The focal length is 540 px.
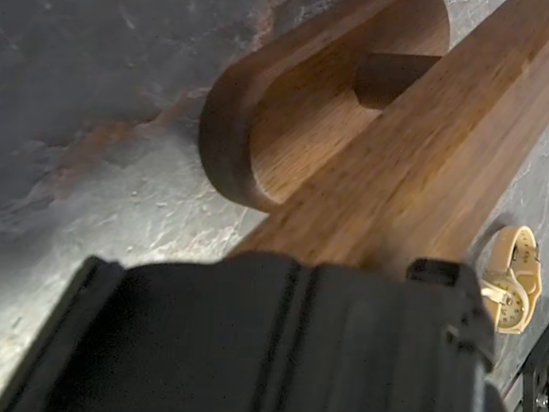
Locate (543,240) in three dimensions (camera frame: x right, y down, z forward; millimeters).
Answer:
(224, 28, 421)

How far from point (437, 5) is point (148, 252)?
0.484 feet

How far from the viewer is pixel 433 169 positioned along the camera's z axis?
11.2 cm

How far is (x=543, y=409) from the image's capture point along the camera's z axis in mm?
459

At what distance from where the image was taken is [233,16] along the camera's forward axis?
0.175 meters

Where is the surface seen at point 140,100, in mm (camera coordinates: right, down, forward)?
(-36, -29, 161)

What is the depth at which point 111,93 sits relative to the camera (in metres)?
0.155

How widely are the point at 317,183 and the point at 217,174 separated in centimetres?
7.2

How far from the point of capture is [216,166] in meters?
0.176

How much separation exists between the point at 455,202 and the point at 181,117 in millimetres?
88

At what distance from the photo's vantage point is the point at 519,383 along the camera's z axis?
434 millimetres

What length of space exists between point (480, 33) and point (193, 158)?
9.6cm

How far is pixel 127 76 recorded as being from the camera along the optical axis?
0.157 m

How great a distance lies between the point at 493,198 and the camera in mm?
141

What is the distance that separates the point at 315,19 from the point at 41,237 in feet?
0.357

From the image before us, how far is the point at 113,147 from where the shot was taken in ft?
0.523

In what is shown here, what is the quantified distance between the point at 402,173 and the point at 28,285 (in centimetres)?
9.8

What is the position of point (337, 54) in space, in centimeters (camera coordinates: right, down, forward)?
(2.3, -5.0, 18.5)
